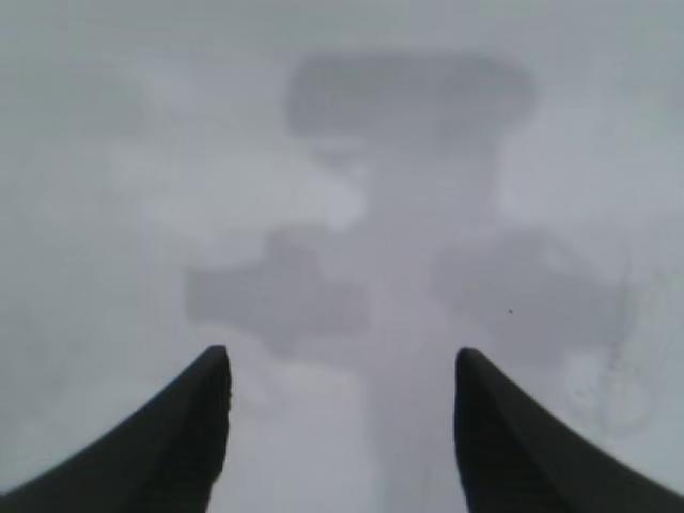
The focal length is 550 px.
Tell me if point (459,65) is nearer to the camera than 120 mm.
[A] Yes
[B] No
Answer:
B
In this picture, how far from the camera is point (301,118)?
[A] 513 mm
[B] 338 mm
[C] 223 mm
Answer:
C
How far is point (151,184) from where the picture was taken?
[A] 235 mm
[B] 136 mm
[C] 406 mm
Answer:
A
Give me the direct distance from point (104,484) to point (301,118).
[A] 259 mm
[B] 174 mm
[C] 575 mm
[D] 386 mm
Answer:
B
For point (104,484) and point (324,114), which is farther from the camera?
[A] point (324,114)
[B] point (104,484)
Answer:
A
